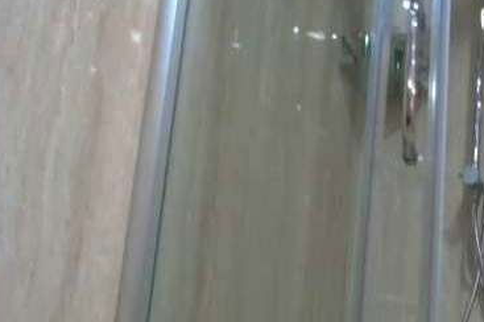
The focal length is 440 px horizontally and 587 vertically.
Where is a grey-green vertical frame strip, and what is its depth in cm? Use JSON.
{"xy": [157, 127], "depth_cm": 68.6}
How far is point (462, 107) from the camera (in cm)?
122.8
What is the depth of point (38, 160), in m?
0.561
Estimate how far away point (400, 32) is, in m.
0.521
